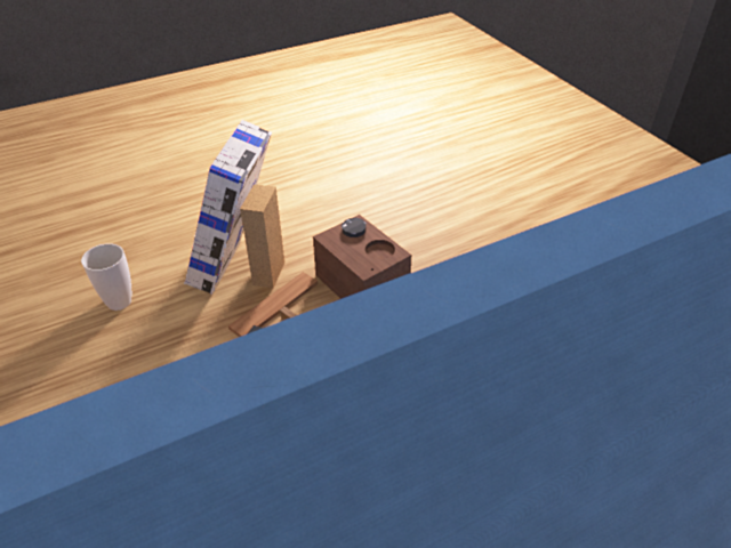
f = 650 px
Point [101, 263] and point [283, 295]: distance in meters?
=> 0.255
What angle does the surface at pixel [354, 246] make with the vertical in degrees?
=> 90
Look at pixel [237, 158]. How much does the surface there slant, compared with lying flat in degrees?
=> 20
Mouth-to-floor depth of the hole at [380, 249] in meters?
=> 0.008
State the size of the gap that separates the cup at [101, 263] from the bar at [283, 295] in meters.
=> 0.151
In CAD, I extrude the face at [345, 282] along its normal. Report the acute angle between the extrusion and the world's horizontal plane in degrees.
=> 0
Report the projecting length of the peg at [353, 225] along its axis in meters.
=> 0.009
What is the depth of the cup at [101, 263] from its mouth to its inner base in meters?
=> 0.083
